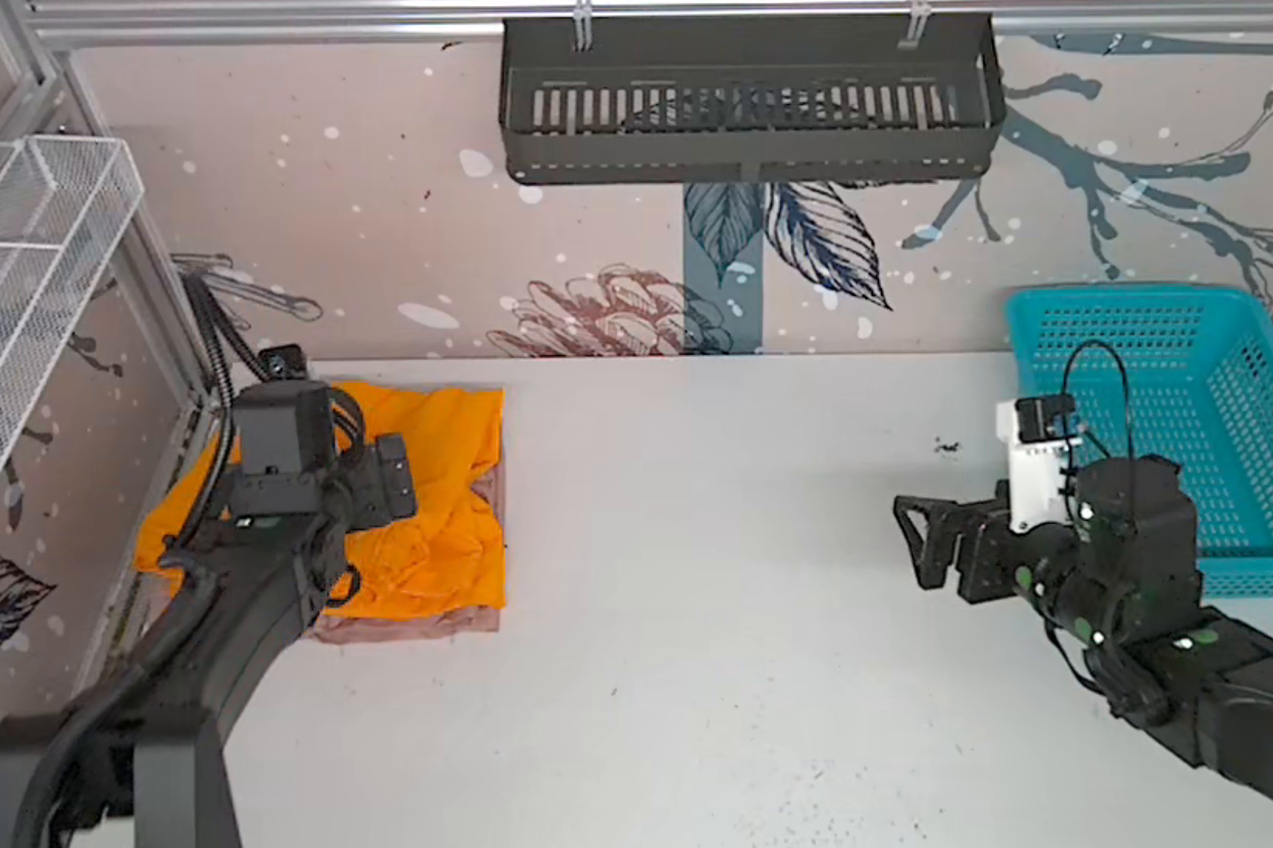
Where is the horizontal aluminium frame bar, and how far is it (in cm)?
(518, 5), 95.4 cm
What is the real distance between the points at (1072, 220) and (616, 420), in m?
0.512
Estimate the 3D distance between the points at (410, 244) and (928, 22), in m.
0.540
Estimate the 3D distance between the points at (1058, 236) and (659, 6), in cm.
47.8
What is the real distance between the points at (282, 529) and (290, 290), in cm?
58.4
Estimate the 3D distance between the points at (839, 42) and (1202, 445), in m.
0.564
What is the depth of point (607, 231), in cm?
114.4
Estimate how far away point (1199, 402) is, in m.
1.192
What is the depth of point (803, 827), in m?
0.900
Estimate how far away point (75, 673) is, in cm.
104.0
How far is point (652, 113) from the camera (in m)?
1.066
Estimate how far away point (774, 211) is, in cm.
114.1
